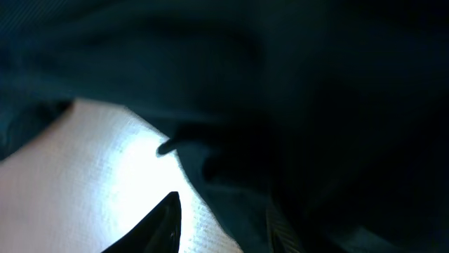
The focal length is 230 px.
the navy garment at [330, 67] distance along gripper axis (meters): 0.052
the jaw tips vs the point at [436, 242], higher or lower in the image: higher
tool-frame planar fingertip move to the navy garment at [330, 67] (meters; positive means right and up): [+0.058, +0.049]
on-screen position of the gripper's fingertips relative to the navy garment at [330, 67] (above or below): below
